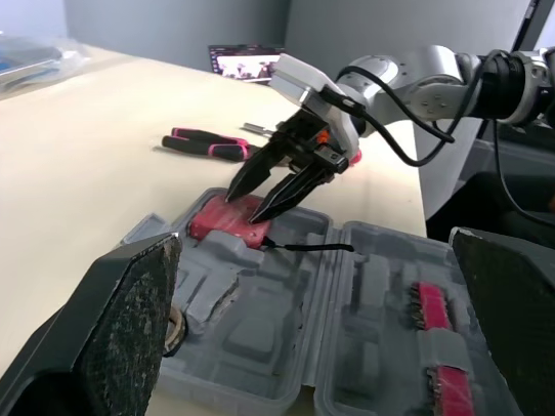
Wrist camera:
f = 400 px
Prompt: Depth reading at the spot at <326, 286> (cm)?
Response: 27.7 centimetres

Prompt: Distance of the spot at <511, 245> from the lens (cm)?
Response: 8.0 centimetres

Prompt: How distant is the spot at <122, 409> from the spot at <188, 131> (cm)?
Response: 44.3 centimetres

